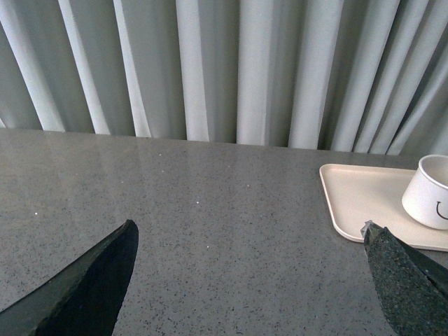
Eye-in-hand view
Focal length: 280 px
The mug at [425, 196] within 240 millimeters of the fingers' ends? Write 1 for yes and 0 for no. 0
